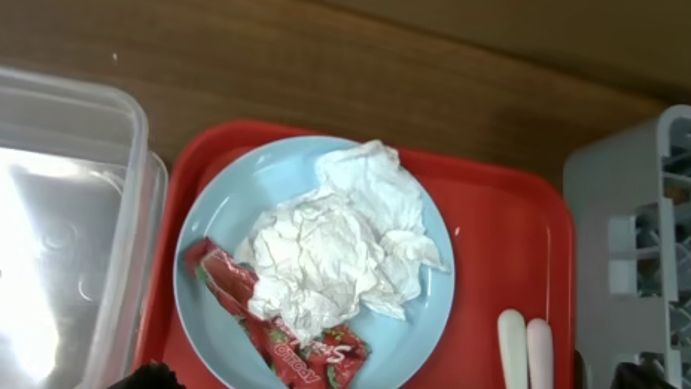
Depth reading at the red wrapper at [310, 358]? 316 mm
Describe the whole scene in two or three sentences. A light blue plate holding crumpled white paper and red printed packaging sits on a red tray on a brown wooden surface. Two pale, rounded handle-like ends are visible on the tray to the right of the plate. A clear plastic container is at the left edge and a grey slotted container is at the right edge.
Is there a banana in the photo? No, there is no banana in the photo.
Roughly how far is the red wrapper at [310, 358] from point [122, 312] in the actual scene? 117 mm
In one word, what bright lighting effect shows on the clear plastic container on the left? Glare
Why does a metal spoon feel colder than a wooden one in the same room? Metal conducts heat away from your hand faster than wood does.
I'm wondering how far point [447, 318] is from the crumpled white napkin at [322, 246]. 100 mm
Give me the depth of the crumpled white napkin at [322, 246]. 342 mm
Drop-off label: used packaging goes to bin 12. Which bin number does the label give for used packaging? Bin 12
